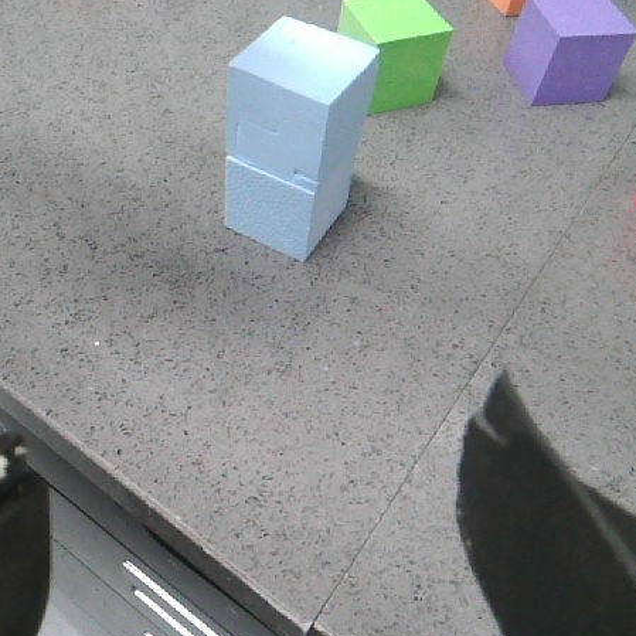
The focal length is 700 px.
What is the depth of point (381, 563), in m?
0.324
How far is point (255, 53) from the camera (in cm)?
37.2
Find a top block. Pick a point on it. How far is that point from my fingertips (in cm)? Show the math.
Where the fingertips would meet: at (251, 478), depth ~ 11.7 cm
Top block: at (302, 82), depth ~ 35.6 cm
Ahead = object depth - fingertip depth = 35.6 - 11.7 = 23.9 cm
Right of the fingertips ~ 3.2 cm
Down from the fingertips ~ -13.6 cm
Total distance = sqrt(ahead**2 + right**2 + down**2) = sqrt(23.9**2 + 3.2**2 + (-13.6)**2) = 27.7 cm
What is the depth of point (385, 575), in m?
0.321
